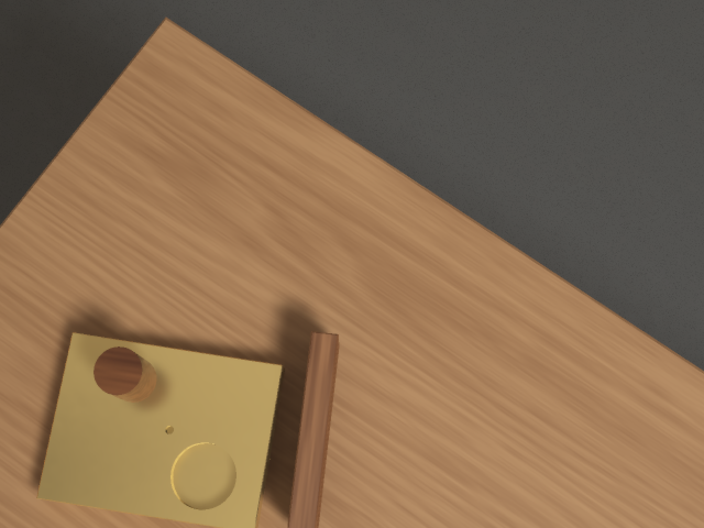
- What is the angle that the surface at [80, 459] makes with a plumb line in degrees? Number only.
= 90
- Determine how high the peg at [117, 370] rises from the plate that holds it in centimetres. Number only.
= 4.0
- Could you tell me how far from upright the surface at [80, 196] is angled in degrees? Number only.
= 90
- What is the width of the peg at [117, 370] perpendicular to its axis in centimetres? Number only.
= 2.5
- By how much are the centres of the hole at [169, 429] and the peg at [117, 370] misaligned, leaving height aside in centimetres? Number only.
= 3.4
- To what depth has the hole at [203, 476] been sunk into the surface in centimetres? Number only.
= 0.8
